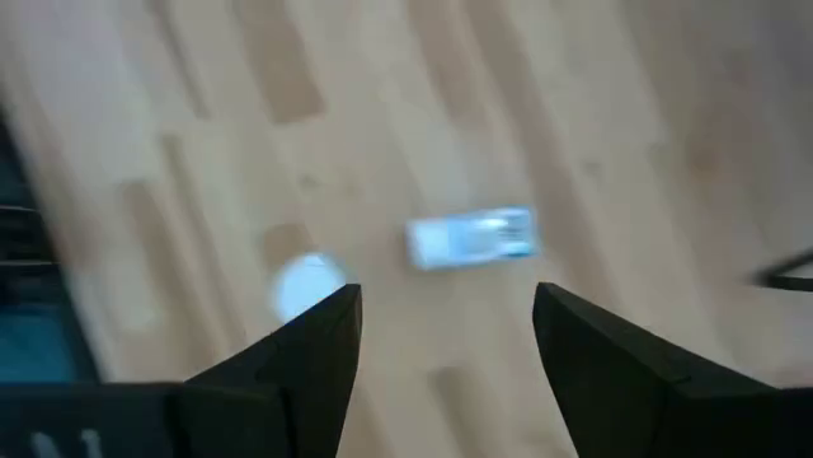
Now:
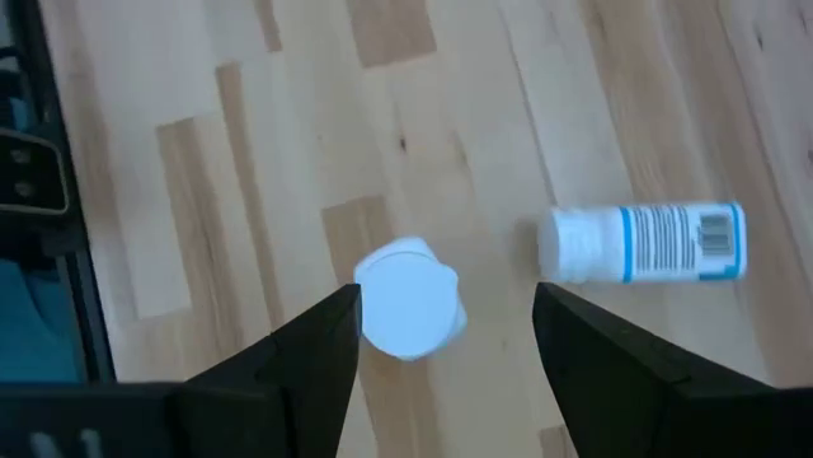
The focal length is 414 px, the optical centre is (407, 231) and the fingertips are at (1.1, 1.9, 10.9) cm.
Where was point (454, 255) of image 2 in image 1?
[353, 258]
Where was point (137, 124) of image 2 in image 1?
[101, 182]
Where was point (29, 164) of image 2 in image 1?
[25, 229]
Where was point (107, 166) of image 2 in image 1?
[80, 217]
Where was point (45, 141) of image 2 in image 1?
[30, 209]
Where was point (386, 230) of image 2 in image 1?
[303, 247]
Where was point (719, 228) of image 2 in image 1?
[517, 223]
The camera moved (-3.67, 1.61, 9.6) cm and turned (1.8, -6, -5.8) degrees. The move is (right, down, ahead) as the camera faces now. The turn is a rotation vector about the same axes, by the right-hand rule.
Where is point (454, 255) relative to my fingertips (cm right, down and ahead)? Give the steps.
Match in image 1: (353, 258)
Lens distortion: small
With the camera's turn undone = (353, 258) rotated by (-1.8, 6, 5.8) degrees = (393, 267)
Parallax in x = 393 - 454 = -61 px
Pixels from centre = 393 - 407 = -14 px
Depth = (focal length * move right - pixels from centre * move ahead) / parallax = (414 * (-3.67) - (-14) * 9.6) / (-61) = (-1519.38 - (-134.4)) / (-61) = -1384.98 / (-61) = 22.7 cm
Right of the camera = (x - centre x) * depth / focal length = (454 - 407) * 22.7 / 414 = 2.6 cm
Down from the camera = (y - centre y) * depth / focal length = (255 - 231) * 22.7 / 414 = 1.3 cm
From the fingertips = (right, down, depth) - fingertips = (2.6, 1.3, 22.7) - (1.1, 1.9, 10.9) = (1.5, -0.6, 11.8) cm
Between the fingers? no
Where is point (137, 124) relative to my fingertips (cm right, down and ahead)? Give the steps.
Match in image 1: (101, 182)
Lens distortion: small
With the camera's turn undone = (101, 182) rotated by (-1.8, 6, 5.8) degrees = (170, 172)
Parallax in y = 172 - 124 = 48 px
Pixels from centre = 172 - 231 = -59 px
Depth = (focal length * move down - pixels from centre * move ahead) / parallax = (414 * 1.61 - (-59) * 9.6) / 48 = (666.54 - (-566.4)) / 48 = 1232.94 / 48 = 25.7 cm
Right of the camera ≈ -17.0 cm
Down from the camera ≈ -6.7 cm
From the fingertips = (right, down, depth) - fingertips = (-17.0, -6.7, 25.7) - (1.1, 1.9, 10.9) = (-18.1, -8.6, 14.8) cm
Between the fingers? no
